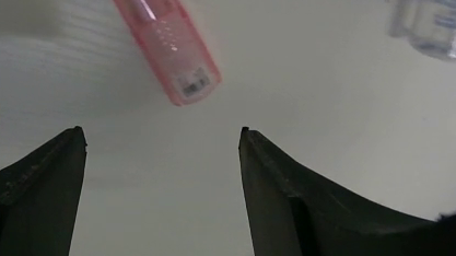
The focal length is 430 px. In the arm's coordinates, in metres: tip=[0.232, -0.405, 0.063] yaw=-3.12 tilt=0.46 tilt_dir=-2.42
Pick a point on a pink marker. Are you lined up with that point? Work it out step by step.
Pink marker: pixel (158, 20)
Where the gripper would land: (123, 66)
Error right in the image ~ 0.015 m
Error up in the image ~ 0.024 m
Image right, in the arm's axes = (cos(yaw), sin(yaw)) = (cos(-3.12), sin(-3.12)) = (-1.000, -0.022)
Image up, in the arm's axes = (-sin(yaw), cos(yaw)) = (0.022, -1.000)
Move = error right * image right + error up * image up = 0.015 * (-1.000, -0.022) + 0.024 * (0.022, -1.000) = (-0.014, -0.024) m
Goal = tip + move = (0.232, -0.405) + (-0.014, -0.024) = (0.218, -0.429) m
Distance to move = sqrt((-0.014)**2 + (-0.024)**2) = 0.028 m
Lined up (within 0.02 m)? 0.028 >= 0.02, so no
